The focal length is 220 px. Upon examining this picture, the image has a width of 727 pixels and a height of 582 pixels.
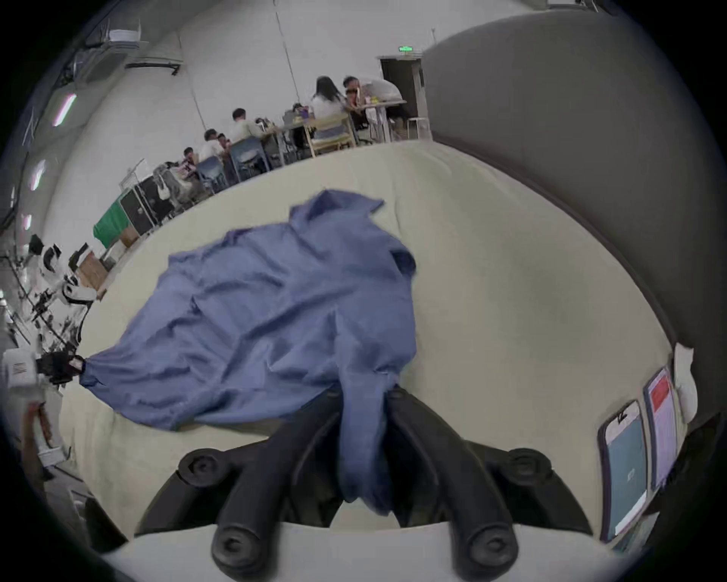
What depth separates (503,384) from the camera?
0.17 metres

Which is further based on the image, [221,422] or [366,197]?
[366,197]

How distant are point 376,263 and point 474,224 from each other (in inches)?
8.19

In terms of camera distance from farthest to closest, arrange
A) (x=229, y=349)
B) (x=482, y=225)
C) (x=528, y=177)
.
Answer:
(x=528, y=177)
(x=482, y=225)
(x=229, y=349)

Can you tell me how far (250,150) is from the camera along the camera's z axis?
86.22 inches

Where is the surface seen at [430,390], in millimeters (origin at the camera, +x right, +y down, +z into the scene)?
(62, 91, 179)

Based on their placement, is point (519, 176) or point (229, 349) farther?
point (519, 176)

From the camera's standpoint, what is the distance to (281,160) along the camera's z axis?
2.76 metres

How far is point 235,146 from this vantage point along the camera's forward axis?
206.6cm

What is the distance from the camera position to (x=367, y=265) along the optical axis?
0.909ft

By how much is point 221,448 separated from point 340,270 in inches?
10.44

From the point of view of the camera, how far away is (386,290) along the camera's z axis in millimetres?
251

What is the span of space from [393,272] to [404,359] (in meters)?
0.12

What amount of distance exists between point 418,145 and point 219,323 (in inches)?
39.90

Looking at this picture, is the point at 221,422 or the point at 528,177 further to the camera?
the point at 528,177

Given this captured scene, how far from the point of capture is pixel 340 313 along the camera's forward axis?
0.751 feet

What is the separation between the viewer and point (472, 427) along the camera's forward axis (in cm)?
14.7

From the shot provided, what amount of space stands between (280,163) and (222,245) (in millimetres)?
3196

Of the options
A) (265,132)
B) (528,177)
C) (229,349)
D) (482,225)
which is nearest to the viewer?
(229,349)

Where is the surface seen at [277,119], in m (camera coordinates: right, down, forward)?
(-2.072, -4.142, 3.856)

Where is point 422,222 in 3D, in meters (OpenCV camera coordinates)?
(0.105, -0.122, 0.363)

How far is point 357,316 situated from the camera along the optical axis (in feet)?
0.75

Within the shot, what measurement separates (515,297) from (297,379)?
25.8 centimetres
